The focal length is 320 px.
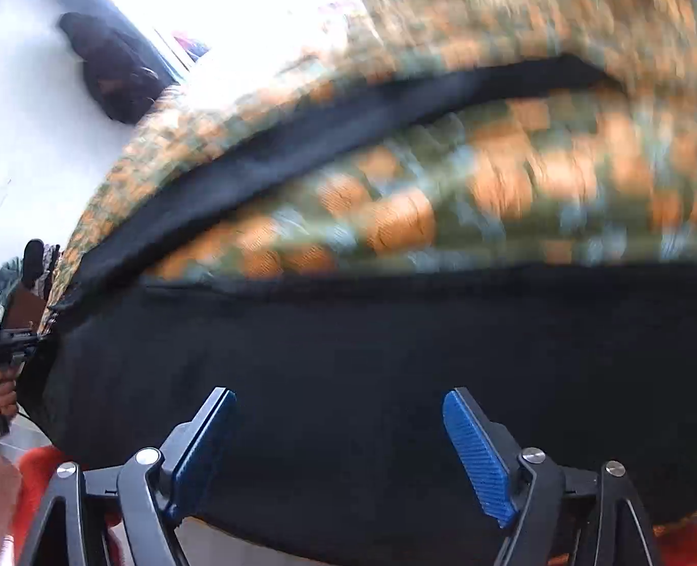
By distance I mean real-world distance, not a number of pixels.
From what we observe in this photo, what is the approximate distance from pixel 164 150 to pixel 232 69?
424mm

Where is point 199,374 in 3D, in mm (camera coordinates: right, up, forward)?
(-106, -64, 199)

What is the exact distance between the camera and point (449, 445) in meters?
0.125

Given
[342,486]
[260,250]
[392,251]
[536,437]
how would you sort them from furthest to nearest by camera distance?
[260,250] → [392,251] → [342,486] → [536,437]

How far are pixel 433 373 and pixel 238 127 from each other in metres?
0.446

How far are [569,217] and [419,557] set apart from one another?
0.670 ft

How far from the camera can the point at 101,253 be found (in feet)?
1.327

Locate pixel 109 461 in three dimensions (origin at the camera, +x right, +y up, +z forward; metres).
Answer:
(-0.231, -0.167, 0.199)

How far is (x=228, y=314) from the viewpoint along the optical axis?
8.57 inches

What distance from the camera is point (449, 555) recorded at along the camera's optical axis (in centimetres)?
9.7

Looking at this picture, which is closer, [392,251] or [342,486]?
[342,486]

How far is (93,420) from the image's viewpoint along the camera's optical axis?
222 mm

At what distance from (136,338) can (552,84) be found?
502mm

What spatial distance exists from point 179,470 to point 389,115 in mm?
330

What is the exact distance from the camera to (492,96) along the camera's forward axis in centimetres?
25.5

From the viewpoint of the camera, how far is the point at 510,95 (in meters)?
0.249

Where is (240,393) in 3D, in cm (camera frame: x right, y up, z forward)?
(-6.8, -6.8, 18.0)

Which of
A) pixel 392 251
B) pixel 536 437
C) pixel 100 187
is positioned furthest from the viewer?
pixel 100 187

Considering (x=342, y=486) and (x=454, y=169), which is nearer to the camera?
(x=342, y=486)

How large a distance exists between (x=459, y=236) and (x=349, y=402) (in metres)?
0.117

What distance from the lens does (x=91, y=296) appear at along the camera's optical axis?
0.345m

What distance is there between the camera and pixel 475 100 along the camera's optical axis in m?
0.257

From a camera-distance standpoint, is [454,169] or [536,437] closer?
[536,437]
